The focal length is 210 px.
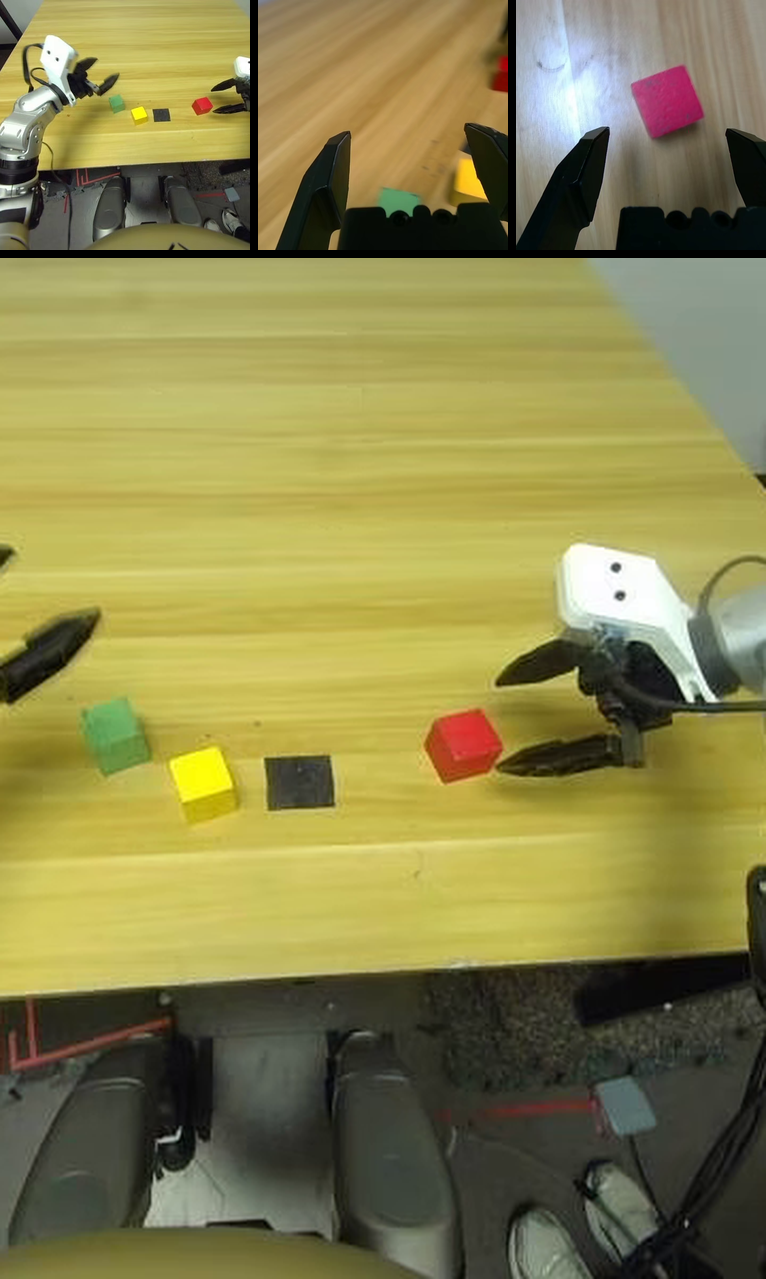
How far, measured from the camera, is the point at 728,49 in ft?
0.616

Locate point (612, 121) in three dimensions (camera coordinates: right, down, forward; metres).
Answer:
(-0.025, -0.003, 0.181)

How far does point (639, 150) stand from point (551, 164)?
75mm

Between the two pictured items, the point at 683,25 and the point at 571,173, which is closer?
the point at 571,173

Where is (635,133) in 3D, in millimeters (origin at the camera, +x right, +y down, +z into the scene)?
(-4, 8, 180)

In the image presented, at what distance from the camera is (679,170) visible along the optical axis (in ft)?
0.583

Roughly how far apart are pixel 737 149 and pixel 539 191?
0.157 metres

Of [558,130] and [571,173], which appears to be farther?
[558,130]

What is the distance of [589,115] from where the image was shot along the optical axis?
0.594ft

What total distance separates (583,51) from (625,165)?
0.354ft

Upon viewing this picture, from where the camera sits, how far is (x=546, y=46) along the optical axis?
0.610ft

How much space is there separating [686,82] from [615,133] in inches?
2.93

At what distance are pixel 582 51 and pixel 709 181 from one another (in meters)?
0.161

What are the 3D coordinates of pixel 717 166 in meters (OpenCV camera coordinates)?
(0.068, 0.037, 0.178)

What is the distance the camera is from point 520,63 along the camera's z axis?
0.604 feet

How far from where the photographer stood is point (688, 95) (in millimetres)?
147

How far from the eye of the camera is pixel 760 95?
184mm

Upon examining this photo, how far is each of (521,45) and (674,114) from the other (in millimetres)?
149

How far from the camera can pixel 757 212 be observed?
60 mm

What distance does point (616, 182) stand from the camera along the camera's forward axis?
17.6cm
